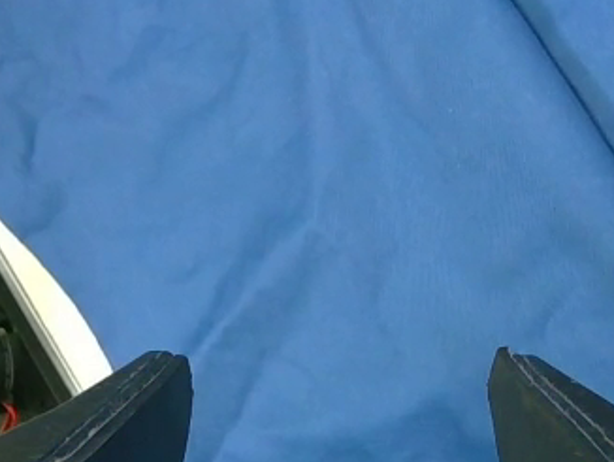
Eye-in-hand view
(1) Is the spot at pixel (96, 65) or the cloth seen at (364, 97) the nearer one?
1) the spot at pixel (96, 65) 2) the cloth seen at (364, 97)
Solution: 2)
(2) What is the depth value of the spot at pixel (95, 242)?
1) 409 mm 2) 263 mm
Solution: 1)
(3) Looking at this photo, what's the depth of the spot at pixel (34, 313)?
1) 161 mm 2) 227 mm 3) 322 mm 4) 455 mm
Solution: 4)
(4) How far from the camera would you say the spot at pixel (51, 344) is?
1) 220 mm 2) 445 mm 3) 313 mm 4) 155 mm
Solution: 2)
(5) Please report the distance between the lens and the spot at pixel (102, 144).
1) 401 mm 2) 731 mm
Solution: 1)
